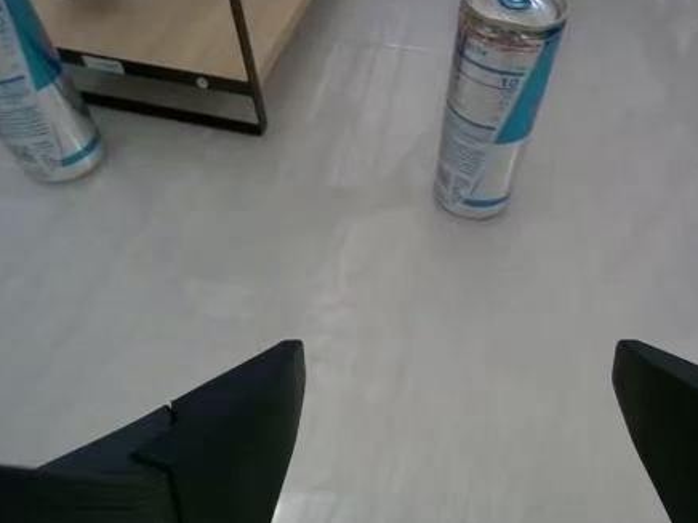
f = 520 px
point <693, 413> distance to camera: 74 millimetres
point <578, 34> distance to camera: 487 millimetres
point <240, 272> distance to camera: 325 millimetres
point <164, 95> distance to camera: 406 millimetres
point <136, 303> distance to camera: 314 millimetres
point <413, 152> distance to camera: 388 millimetres
